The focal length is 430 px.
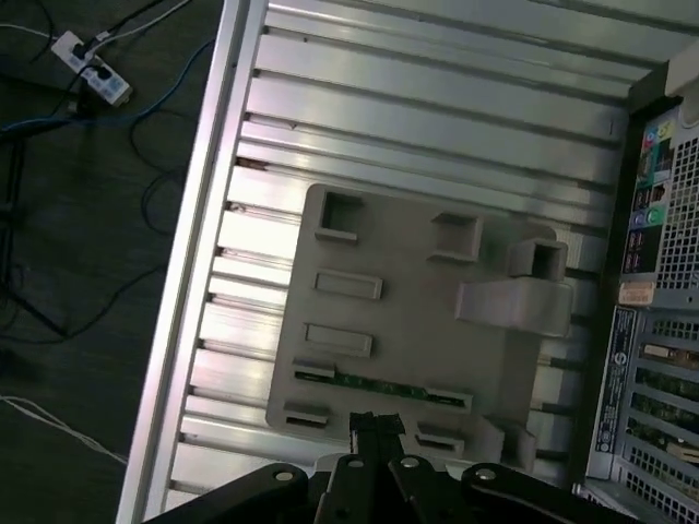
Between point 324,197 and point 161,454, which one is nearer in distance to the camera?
point 324,197

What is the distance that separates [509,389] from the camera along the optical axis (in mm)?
363

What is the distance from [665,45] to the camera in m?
0.384

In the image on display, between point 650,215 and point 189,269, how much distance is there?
0.380m

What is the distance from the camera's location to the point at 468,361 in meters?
0.363

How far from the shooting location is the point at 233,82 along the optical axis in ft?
1.253

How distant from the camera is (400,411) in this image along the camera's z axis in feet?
1.176

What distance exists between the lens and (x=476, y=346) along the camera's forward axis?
1.194 ft

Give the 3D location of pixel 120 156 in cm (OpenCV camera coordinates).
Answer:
(-63.4, -31.3, 120.0)

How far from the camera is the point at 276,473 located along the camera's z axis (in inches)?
4.43

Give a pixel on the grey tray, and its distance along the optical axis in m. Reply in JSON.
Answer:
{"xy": [415, 296], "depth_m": 0.363}

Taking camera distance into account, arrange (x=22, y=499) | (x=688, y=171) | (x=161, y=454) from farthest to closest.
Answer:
(x=22, y=499), (x=161, y=454), (x=688, y=171)

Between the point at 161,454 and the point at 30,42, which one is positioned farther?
the point at 30,42

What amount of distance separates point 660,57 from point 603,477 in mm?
369

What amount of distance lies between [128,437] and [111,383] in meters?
0.152

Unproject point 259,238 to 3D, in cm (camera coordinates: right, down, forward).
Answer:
(-7.5, -2.6, 37.0)

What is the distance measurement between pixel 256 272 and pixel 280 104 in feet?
0.484

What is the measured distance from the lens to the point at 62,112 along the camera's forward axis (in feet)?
3.798
